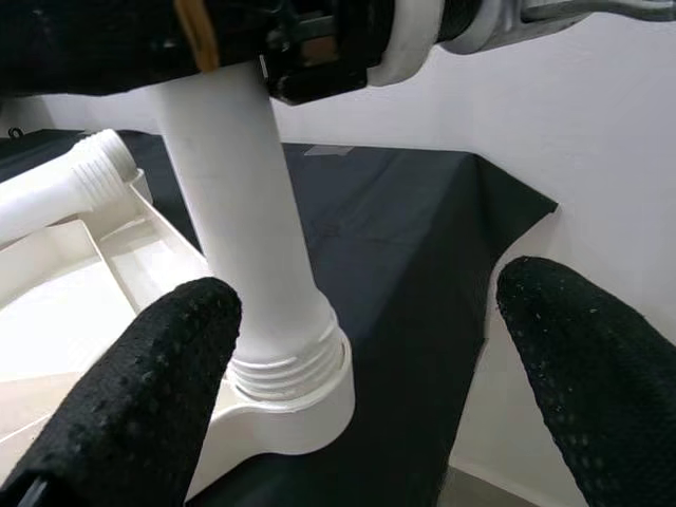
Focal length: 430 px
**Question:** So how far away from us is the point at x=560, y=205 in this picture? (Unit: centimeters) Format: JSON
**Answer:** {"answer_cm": 50}

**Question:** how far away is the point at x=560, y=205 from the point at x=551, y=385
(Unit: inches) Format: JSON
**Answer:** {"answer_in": 19}

